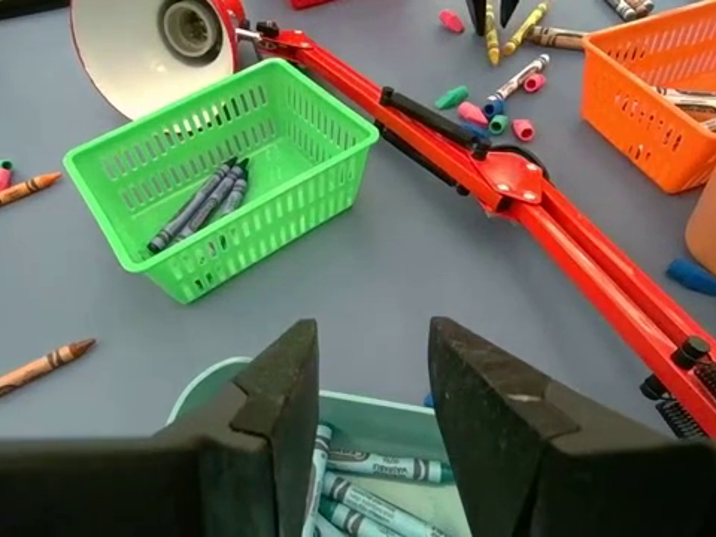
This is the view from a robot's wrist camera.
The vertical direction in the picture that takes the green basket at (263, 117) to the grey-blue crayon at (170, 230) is down.
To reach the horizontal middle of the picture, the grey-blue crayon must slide right.
